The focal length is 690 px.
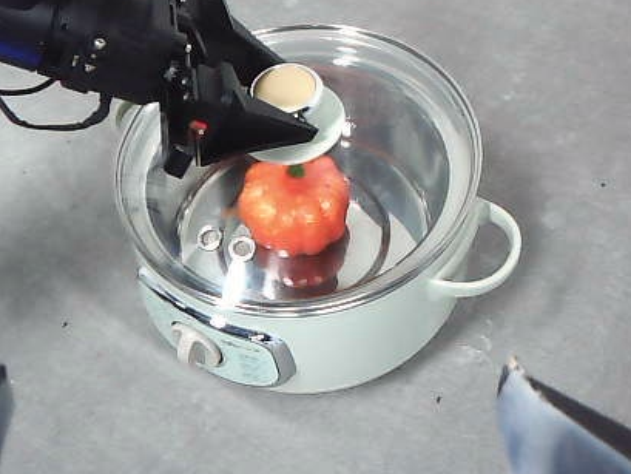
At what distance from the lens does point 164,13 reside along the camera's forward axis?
0.358 metres

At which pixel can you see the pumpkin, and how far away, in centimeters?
(292,204), 48.5 centimeters

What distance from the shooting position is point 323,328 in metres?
0.412

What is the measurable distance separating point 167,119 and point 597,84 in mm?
460

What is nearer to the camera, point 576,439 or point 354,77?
point 576,439

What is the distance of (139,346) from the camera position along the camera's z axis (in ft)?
1.778

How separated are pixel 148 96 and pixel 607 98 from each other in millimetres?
462

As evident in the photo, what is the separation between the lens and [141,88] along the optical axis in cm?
36.7

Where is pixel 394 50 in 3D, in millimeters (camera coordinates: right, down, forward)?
(56, -134, 510)

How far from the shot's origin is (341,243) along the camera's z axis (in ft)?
1.765

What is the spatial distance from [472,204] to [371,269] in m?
0.115

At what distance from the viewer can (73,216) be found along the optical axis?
0.622 m

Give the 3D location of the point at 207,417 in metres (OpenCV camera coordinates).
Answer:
(-0.080, 0.134, 0.507)

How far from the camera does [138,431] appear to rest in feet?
1.648

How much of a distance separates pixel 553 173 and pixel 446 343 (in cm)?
19.1

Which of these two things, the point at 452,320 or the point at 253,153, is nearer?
the point at 253,153

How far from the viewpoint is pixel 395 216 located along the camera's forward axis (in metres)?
0.570
